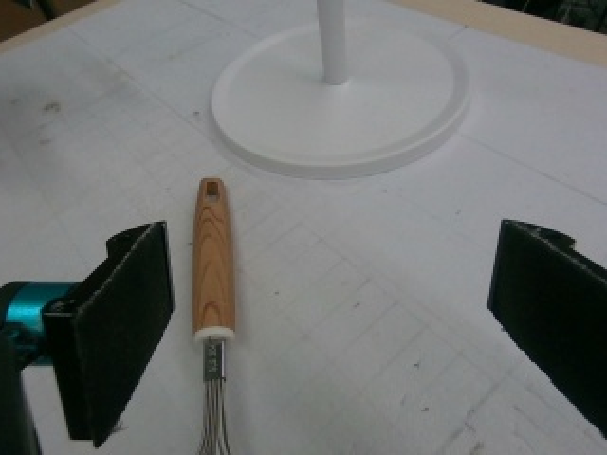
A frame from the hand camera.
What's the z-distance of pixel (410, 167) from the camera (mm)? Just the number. 275
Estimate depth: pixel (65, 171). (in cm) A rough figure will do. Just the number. 32
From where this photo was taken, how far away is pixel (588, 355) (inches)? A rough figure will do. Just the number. 3
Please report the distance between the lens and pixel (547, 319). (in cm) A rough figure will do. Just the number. 8
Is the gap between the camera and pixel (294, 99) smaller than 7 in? no
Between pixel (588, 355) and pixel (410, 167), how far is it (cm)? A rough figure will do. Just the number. 21
